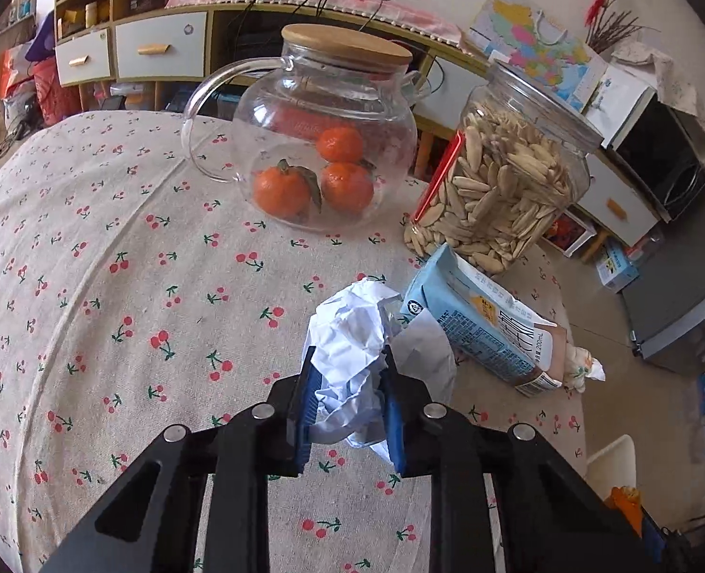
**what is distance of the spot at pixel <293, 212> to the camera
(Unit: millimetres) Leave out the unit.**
192

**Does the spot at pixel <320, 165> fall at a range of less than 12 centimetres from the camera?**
no

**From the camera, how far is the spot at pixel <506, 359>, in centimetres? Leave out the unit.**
15.8

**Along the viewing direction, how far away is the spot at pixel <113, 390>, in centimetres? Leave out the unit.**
11.5

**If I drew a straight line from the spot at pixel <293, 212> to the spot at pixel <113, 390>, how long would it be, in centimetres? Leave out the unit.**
16.2

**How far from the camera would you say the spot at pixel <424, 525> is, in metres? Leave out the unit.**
0.121

